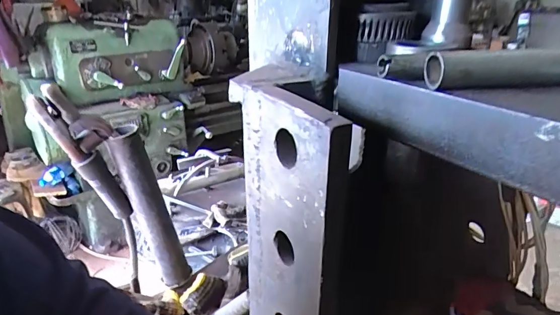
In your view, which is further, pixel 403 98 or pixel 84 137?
pixel 84 137

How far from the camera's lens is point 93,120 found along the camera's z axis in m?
0.54

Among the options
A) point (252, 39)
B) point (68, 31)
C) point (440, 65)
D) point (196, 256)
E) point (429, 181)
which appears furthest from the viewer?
point (68, 31)

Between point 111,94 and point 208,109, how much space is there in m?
0.53

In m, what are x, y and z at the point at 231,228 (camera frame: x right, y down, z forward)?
(-0.106, 0.157, 0.880)

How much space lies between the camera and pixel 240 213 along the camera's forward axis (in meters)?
0.89

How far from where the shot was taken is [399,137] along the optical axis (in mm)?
323

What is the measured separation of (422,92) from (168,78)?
2012mm

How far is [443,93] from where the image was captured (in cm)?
27.8

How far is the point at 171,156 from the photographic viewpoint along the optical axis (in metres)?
2.16

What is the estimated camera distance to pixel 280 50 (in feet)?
1.41

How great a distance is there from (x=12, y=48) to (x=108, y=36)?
0.43m

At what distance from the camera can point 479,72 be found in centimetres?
28.0

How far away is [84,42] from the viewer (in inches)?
77.29

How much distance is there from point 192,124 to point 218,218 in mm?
1558

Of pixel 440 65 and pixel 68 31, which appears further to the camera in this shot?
pixel 68 31

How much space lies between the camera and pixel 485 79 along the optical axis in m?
0.28

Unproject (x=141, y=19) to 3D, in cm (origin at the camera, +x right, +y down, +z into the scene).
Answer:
(-73.9, -73.6, 211.5)

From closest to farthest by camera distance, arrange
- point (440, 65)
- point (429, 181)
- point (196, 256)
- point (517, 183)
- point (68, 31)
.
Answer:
point (517, 183) → point (440, 65) → point (429, 181) → point (196, 256) → point (68, 31)

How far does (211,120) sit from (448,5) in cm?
193.0

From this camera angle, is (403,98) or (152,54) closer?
(403,98)

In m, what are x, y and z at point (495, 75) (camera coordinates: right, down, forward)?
(0.155, -0.059, 0.287)

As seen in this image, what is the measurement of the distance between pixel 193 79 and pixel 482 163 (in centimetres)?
257.8
